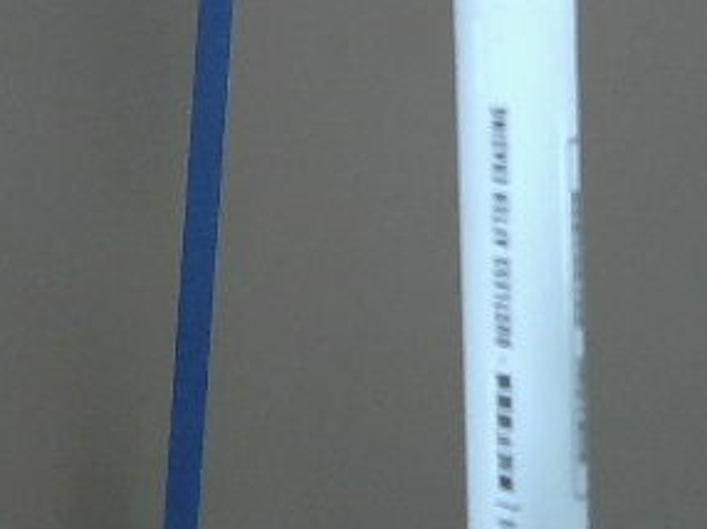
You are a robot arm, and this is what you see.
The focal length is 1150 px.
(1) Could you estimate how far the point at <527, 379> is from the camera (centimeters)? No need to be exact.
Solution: 13 cm.
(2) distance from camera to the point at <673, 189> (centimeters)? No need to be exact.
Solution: 33 cm.
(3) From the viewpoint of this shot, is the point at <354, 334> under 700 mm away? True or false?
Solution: True.
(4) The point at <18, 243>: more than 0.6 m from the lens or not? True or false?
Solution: False.
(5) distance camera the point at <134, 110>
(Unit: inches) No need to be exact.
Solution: 13 in.
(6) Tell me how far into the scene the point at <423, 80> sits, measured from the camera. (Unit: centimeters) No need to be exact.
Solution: 33 cm.
